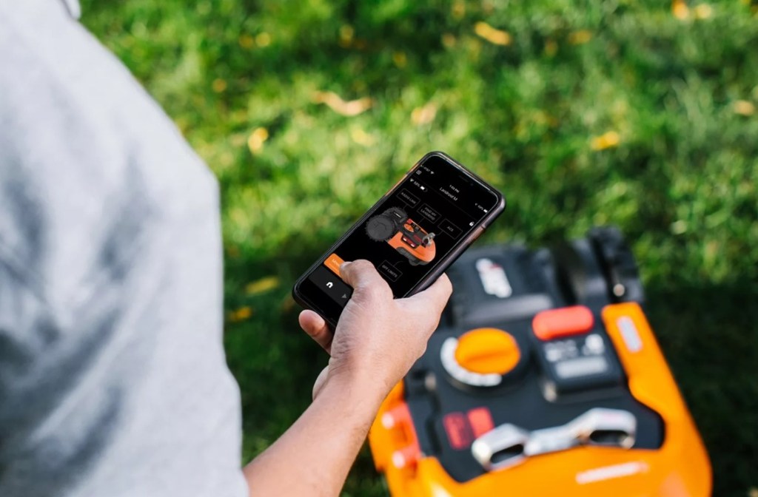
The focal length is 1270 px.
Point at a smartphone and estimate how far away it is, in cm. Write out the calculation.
Position in the image: (406, 235)
Edges: (302, 305), (483, 182)
Size in the image = √((483 - 302)² + (305 - 182)²) = 219 px
Physical size ≈ 15.5 cm
Depth = focal length · physical size / size in the image = 1270 · 15.5 / 219 = 89.9 cm
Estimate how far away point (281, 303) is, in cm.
125.5
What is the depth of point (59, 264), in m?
0.568
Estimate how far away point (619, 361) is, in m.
0.983
